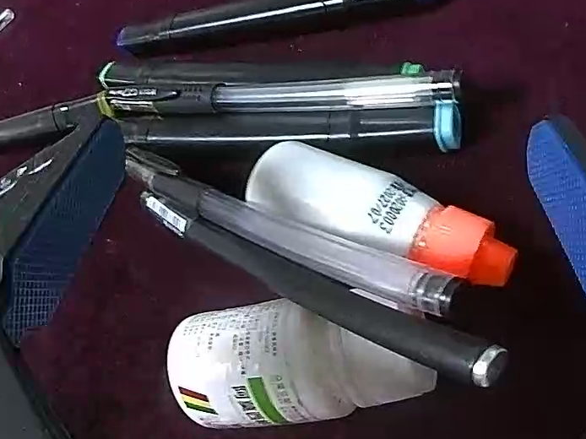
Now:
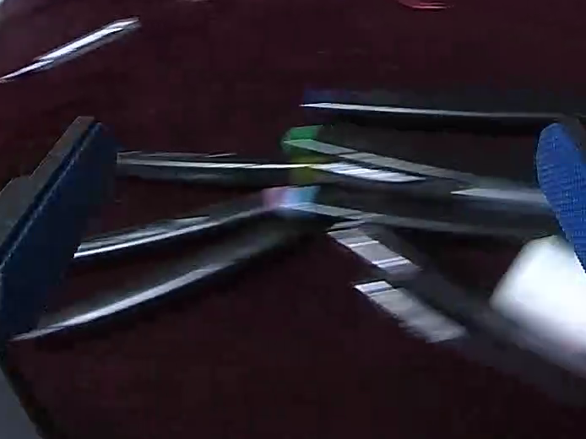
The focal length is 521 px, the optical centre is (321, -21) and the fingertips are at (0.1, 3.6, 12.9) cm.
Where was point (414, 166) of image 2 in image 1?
[185, 82]
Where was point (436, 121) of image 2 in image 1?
[223, 34]
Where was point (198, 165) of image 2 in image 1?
[32, 123]
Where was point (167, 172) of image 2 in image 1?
[7, 136]
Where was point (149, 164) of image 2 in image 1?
out of view
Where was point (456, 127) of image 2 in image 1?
[247, 37]
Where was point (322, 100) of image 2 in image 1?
[123, 37]
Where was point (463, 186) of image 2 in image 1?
[222, 94]
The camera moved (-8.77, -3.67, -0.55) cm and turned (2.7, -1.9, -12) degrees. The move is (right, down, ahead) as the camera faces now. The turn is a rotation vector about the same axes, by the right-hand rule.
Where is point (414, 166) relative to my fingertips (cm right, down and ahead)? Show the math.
In image 1: (185, 82)
Lens distortion: noticeable, but triangulation still works here
With the camera's turn undone = (185, 82) rotated by (-2.7, 1.9, 12) degrees = (181, 78)
Shift in x = 181 − 414 = -233 px
Pixels from centre = 181 − 321 = -140 px
Depth = (focal length × move right − pixels from centre × move ahead) / shift = (521 × (-8.77) − (-140) × (-0.55)) / (-233) = (-4569.17 − 77) / (-233) = -4646.17 / (-233) = 19.9 cm
Right of the camera ≈ 3.8 cm
Down from the camera ≈ 7.6 cm
From the fingertips = (right, down, depth) − fingertips = (3.8, 7.6, 19.9) − (0.1, 3.6, 12.9) = (3.7, 4.0, 7.0) cm
If I closed now, would that point be between the fingertips? no
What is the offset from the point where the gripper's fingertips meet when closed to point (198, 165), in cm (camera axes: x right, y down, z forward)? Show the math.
In image 1: (32, 123)
Lens distortion: too large to triangulate
Depth ≈ 22.8 cm
Right of the camera ≈ -5.7 cm
Down from the camera ≈ 8.7 cm
From the fingertips = (right, down, depth) − fingertips = (-5.7, 8.7, 22.8) − (0.1, 3.6, 12.9) = (-5.8, 5.1, 9.9) cm
If I closed now, would that point be between the fingertips? no
